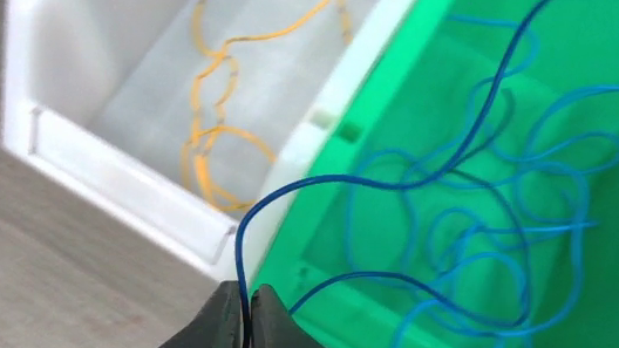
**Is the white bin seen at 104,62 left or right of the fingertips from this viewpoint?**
Left

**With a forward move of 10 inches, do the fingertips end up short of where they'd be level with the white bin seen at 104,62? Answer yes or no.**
No

